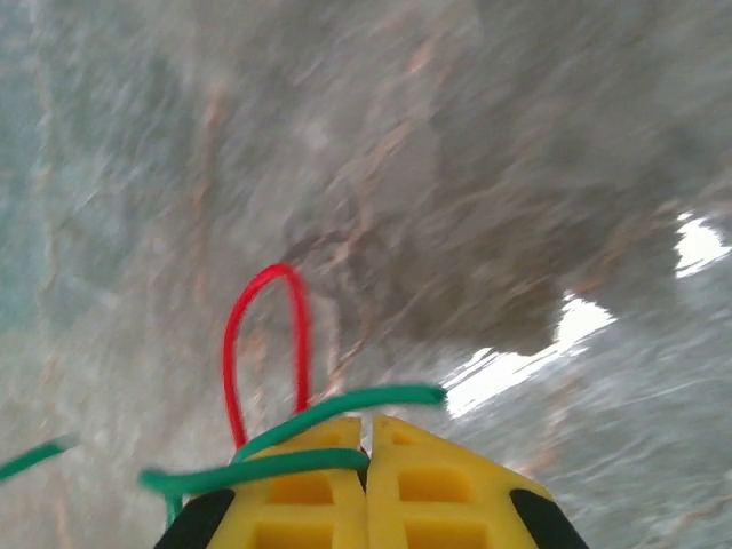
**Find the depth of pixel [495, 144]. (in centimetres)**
8 centimetres

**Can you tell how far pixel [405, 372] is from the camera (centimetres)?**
11 centimetres

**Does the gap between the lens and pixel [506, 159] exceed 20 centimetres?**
no

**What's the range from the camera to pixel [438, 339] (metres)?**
0.10 metres

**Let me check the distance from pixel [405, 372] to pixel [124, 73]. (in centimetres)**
9 centimetres

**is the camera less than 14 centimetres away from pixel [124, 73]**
yes

